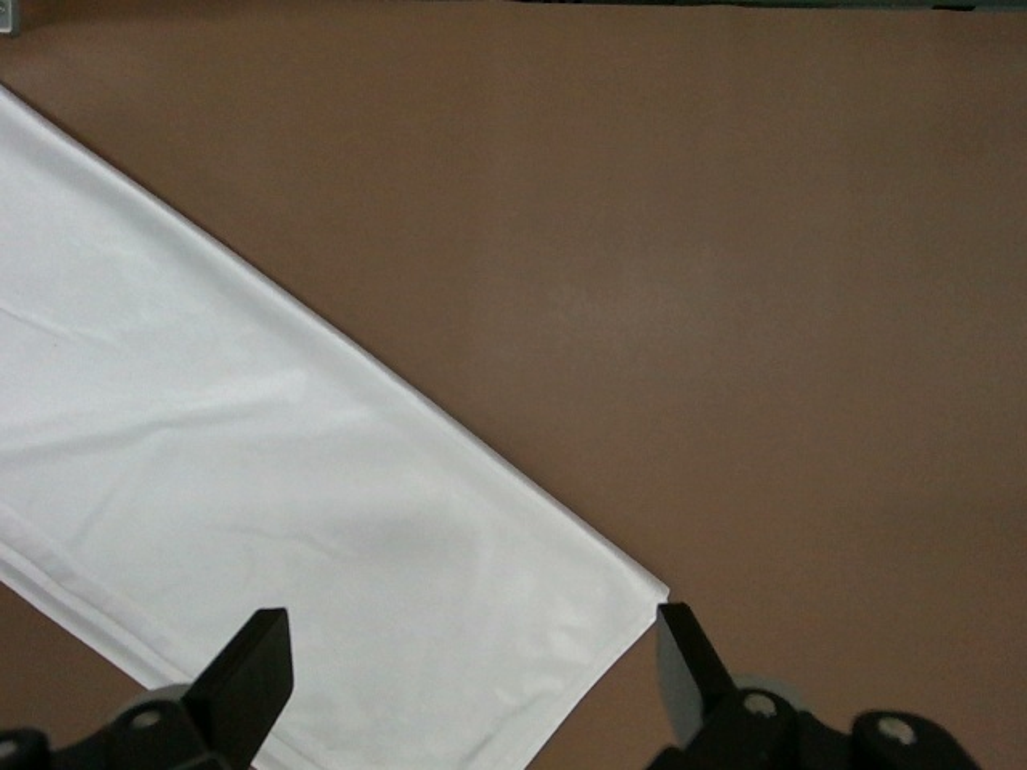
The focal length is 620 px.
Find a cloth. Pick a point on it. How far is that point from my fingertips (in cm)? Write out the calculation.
Where the fingertips would meet: pixel (476, 613), depth ≈ 16.4 cm
Cloth: pixel (241, 482), depth ≈ 56.2 cm
Forward = object depth - fingertip depth = 56.2 - 16.4 = 39.8 cm
Right of the fingertips ≈ -24.0 cm
Down from the fingertips ≈ 2.6 cm
Distance = √(forward² + right² + down²) = √(39.8² + (-24.0)² + 2.6²) = 46.5 cm
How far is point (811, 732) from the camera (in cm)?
10.2
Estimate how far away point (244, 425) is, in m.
0.561
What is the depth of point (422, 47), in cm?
55.4
